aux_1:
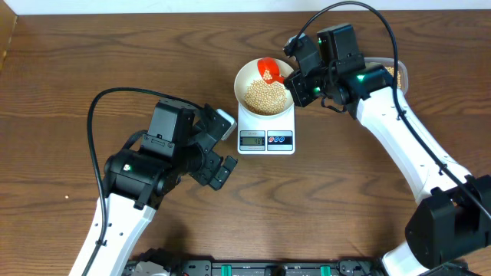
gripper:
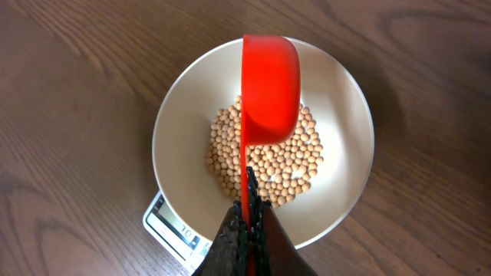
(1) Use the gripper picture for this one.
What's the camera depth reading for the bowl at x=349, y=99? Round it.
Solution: It's about 18cm away.
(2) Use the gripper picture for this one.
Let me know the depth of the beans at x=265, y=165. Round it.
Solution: Somewhere near 24cm.
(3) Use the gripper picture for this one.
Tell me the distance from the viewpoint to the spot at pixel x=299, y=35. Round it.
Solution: The camera is 31cm from the spot at pixel x=299, y=35.
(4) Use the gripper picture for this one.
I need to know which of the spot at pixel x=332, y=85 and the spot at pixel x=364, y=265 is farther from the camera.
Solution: The spot at pixel x=364, y=265, by depth.
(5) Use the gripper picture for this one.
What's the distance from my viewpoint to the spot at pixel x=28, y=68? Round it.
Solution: The camera is 40cm from the spot at pixel x=28, y=68.
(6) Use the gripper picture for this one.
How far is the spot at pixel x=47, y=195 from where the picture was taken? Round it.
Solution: I'd estimate 34cm.
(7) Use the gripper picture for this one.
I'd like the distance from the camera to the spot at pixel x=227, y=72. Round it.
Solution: Looks like 23cm.
